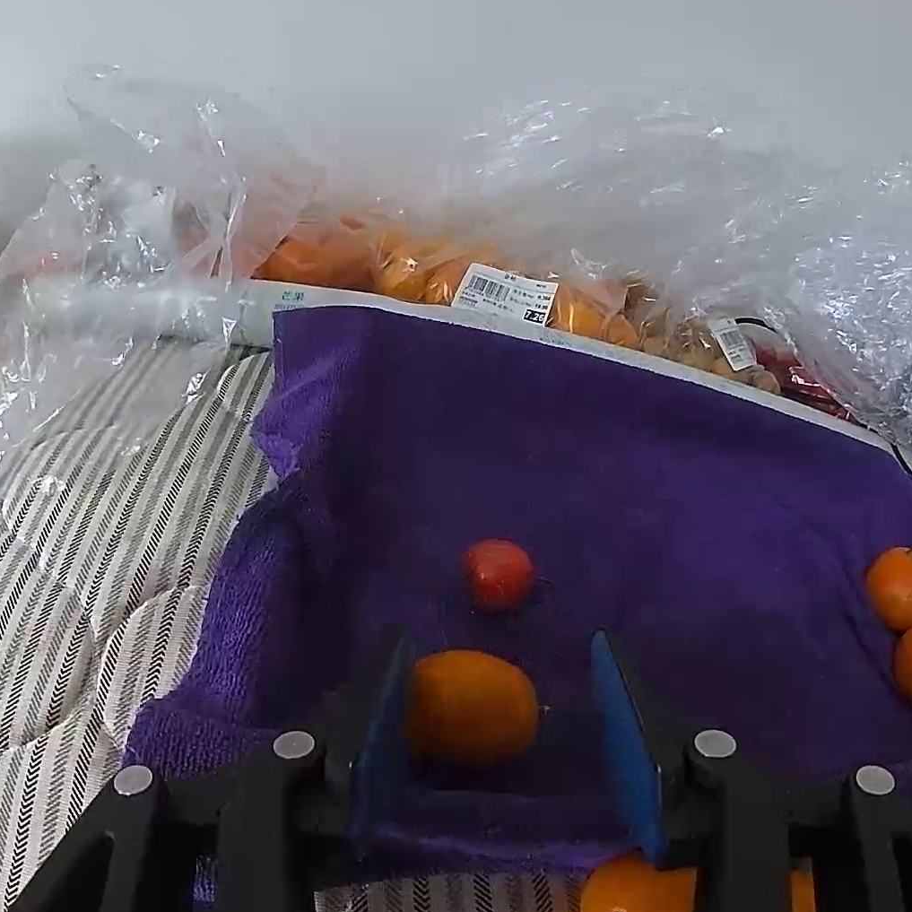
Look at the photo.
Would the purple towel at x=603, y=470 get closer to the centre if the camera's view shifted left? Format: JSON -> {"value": "no"}
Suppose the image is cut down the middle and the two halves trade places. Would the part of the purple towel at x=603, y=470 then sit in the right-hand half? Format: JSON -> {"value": "no"}
